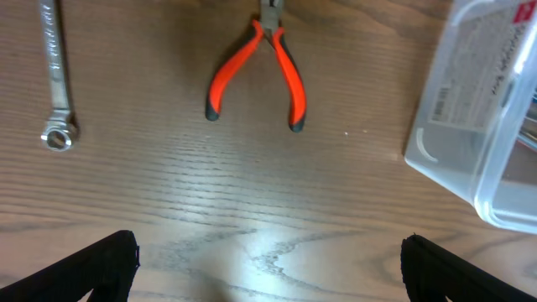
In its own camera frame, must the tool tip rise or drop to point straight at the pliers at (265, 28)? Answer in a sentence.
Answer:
Per the wrist feed, pointing the jaws at the pliers at (265, 28) needs a move up.
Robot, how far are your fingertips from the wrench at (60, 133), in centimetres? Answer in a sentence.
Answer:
Right now, the wrench at (60, 133) is 19.6 cm from the gripper tips.
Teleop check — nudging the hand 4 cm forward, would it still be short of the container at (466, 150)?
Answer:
yes
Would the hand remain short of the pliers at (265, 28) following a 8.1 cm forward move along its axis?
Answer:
yes
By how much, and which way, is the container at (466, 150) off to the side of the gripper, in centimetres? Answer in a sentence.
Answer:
Centering the tool tip on the container at (466, 150) calls for a sideways translation of 13.0 cm right.
